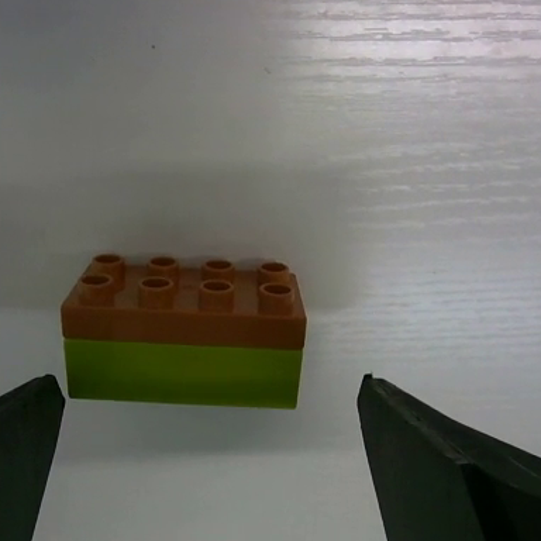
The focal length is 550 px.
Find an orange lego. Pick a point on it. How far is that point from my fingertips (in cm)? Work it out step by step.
Where the fingertips would meet: pixel (207, 389), depth ≈ 14.9 cm
Orange lego: pixel (159, 299), depth ≈ 14.5 cm
Forward = object depth − fingertip depth = 14.5 − 14.9 = -0.4 cm
Right of the fingertips ≈ -1.2 cm
Down from the fingertips ≈ -2.4 cm
Straight-line distance = √(forward² + right² + down²) = √((-0.4)² + (-1.2)² + (-2.4)²) = 2.7 cm
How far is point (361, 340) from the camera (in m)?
0.180
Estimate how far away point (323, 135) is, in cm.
15.3
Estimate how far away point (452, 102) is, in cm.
14.9
